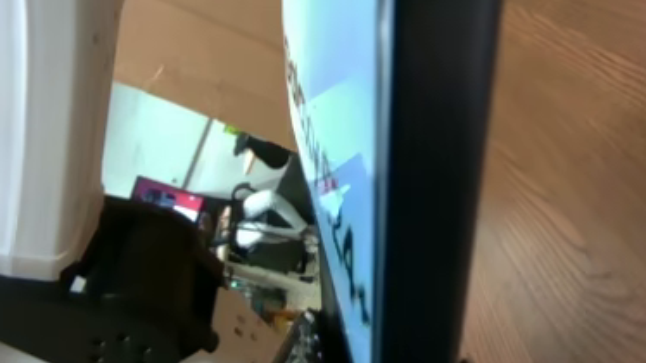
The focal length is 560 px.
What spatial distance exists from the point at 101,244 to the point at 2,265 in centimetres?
4.9

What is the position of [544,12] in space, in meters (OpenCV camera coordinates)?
(0.301, -0.228, 0.724)

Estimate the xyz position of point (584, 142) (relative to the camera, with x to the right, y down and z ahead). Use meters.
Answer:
(0.273, -0.040, 0.565)

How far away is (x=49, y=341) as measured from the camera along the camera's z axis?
1.056 ft

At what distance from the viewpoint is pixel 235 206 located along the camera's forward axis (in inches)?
151.06

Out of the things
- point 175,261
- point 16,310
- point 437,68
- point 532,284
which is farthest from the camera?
point 532,284

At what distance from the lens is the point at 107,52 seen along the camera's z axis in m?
0.263

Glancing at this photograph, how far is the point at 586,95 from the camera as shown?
586mm

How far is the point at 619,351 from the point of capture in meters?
0.448

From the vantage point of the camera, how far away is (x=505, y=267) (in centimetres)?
63.3

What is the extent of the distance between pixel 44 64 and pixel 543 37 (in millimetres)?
634

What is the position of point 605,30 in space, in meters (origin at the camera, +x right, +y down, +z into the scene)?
(0.313, -0.167, 0.588)

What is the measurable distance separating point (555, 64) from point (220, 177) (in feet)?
12.220

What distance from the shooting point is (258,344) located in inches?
14.89

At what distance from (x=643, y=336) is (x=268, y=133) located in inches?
27.48

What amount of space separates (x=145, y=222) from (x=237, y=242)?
3476 millimetres

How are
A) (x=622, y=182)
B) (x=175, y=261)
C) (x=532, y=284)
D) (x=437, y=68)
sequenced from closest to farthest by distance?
(x=437, y=68)
(x=175, y=261)
(x=622, y=182)
(x=532, y=284)

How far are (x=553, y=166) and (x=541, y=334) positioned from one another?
7.12 inches

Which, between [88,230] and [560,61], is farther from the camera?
[560,61]

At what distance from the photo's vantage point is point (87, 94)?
0.262 meters

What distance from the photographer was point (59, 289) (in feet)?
1.016

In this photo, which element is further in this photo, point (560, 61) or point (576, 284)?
point (560, 61)

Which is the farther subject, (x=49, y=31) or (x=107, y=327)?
(x=107, y=327)
